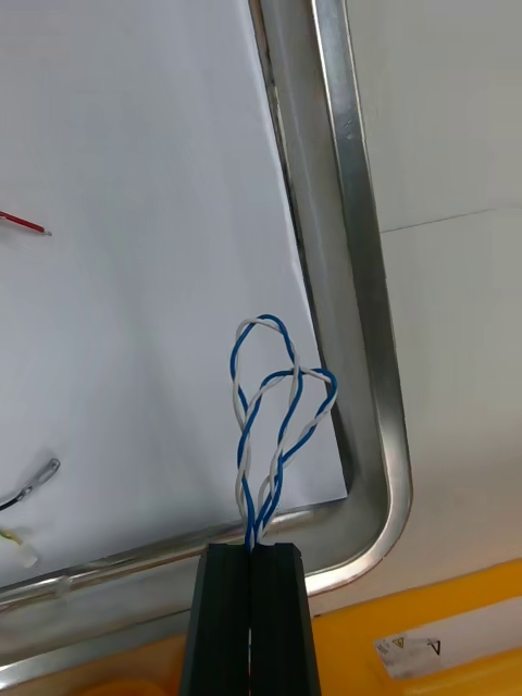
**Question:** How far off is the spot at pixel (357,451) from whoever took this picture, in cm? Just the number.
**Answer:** 18.4

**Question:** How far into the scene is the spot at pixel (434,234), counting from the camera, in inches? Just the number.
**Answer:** 7.2

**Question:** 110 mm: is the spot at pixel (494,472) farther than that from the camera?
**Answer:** Yes

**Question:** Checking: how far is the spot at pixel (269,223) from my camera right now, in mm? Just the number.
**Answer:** 170

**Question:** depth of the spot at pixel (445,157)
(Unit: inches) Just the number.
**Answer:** 7.0

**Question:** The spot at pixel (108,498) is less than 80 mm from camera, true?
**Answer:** No

